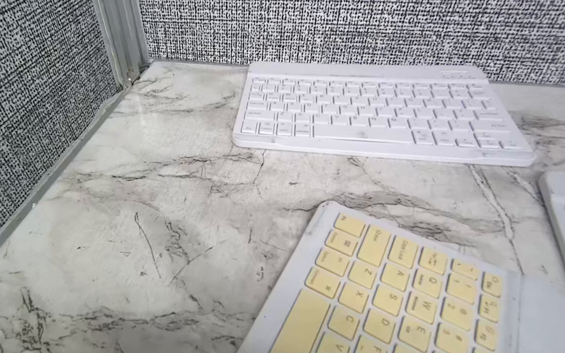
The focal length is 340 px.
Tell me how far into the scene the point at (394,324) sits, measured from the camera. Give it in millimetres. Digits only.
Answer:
203
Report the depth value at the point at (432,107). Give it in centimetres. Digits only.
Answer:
37.0
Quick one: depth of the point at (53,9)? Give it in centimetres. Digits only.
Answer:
31.4
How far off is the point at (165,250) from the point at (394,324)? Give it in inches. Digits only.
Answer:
5.7
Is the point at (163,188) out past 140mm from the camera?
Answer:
yes
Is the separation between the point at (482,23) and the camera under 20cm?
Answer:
no
